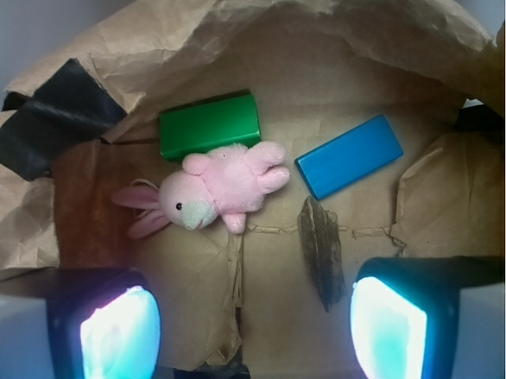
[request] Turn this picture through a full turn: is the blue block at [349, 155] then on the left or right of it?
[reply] right
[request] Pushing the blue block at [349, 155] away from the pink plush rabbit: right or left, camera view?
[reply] right
